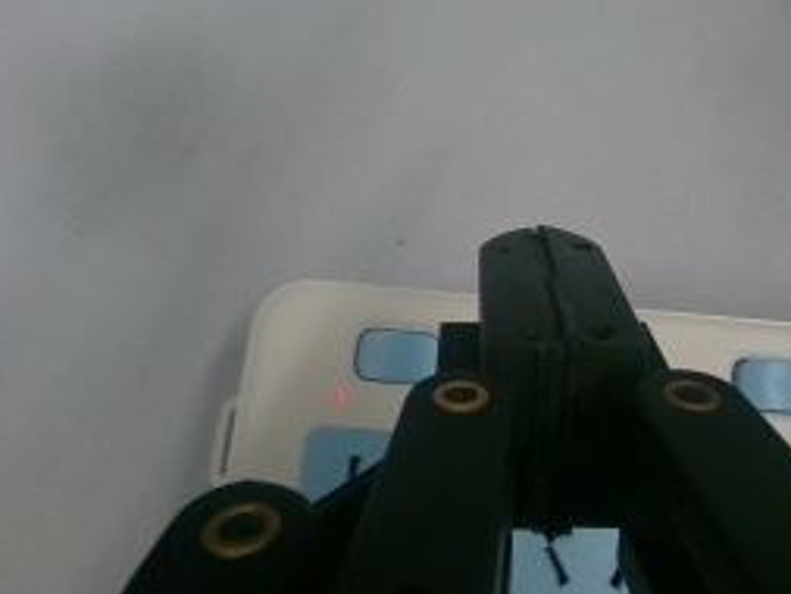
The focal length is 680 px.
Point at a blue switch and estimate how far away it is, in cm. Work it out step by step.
Location: (773, 379)
Edge pixels: (773, 361), (773, 411)
Size in the image = 411 - 361 = 50 px
Real size ~ 1.1 cm
Depth = focal length * real size / size in the image = 680 * 1.1 / 50 = 15.0 cm
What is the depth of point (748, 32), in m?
0.222
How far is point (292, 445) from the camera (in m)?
0.140
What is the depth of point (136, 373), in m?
0.170
